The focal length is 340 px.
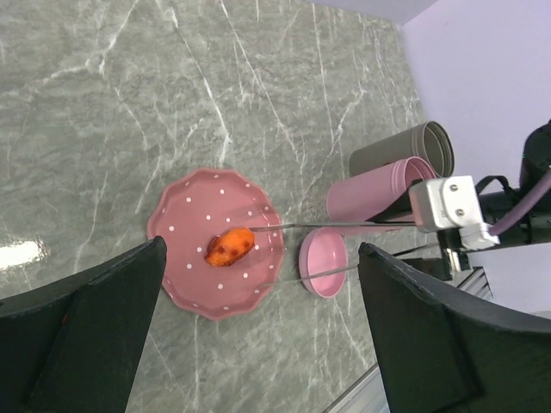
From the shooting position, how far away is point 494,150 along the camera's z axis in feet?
2.751

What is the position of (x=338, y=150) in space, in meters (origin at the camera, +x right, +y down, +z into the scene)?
(0.124, -0.113, 0.651)

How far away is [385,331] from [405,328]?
0.019 m

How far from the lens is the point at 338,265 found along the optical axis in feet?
1.892

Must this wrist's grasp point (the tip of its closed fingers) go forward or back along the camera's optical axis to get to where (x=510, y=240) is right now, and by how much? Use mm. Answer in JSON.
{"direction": "forward", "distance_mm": 164}

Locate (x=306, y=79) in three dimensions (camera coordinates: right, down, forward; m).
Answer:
(0.061, -0.243, 0.634)

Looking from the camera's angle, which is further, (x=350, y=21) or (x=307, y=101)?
(x=350, y=21)

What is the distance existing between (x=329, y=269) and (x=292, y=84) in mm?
334

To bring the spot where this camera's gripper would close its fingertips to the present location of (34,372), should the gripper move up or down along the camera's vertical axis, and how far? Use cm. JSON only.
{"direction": "down", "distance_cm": 1.7}

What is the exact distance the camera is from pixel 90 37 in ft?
1.341

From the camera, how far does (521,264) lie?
0.858m

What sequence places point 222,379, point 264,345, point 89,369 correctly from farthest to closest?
point 264,345
point 222,379
point 89,369

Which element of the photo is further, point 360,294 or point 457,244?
point 360,294

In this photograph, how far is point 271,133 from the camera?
0.555m

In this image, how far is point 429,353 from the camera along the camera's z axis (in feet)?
0.264

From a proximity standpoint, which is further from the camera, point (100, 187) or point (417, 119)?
point (417, 119)

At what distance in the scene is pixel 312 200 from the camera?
22.95 inches

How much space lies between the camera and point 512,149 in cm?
81.0

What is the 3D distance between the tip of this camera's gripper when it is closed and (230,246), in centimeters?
29.2

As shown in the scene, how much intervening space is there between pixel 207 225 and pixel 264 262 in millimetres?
102

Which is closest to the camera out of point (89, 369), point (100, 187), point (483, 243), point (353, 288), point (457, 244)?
point (89, 369)

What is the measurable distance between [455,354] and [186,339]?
1.288ft

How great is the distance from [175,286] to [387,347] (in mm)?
337

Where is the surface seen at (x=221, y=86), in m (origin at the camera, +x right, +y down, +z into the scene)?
(-0.080, -0.187, 0.513)

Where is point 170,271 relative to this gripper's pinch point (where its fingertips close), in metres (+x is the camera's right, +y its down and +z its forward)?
(-0.120, 0.058, 0.255)

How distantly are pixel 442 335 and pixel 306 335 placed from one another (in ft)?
1.568

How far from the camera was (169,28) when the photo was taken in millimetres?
476
